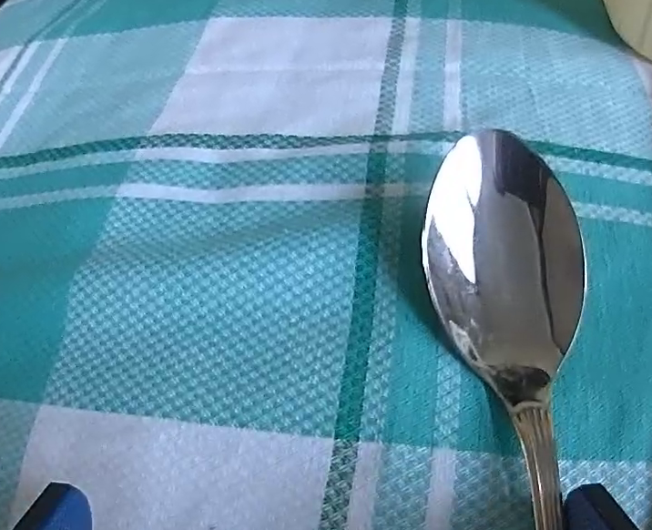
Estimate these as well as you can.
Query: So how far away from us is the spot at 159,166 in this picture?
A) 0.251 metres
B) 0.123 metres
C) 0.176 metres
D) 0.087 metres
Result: C
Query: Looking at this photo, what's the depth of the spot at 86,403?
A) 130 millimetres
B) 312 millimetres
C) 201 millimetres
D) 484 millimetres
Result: A
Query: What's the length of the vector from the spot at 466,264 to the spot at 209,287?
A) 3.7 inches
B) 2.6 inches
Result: B
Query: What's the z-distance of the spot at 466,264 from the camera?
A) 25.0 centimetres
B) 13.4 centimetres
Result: B
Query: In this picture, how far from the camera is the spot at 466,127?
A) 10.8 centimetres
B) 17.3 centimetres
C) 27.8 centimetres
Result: B
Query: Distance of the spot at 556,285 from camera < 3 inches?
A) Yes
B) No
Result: B
